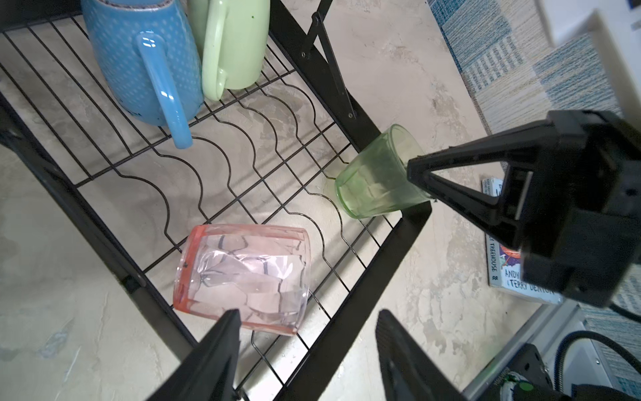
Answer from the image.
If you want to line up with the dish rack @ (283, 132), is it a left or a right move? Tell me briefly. The dish rack @ (283, 132) is positioned to the gripper's left.
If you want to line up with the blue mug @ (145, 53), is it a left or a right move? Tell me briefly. The blue mug @ (145, 53) is positioned to the gripper's left.
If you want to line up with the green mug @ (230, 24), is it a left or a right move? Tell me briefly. The green mug @ (230, 24) is positioned to the gripper's left.
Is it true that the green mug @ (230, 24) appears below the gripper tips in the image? No.
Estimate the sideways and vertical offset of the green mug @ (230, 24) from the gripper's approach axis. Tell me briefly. Shift 69 millimeters left and 124 millimeters up.
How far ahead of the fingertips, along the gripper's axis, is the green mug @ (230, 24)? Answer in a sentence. Along the gripper's pointing direction, the green mug @ (230, 24) lies ahead of the fingertips by 175 millimeters.
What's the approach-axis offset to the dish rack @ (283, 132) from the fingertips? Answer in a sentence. The along-axis distance from the fingertips to the dish rack @ (283, 132) works out to 229 millimeters.
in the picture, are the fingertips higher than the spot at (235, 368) Yes.
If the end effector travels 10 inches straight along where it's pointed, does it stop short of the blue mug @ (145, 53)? No
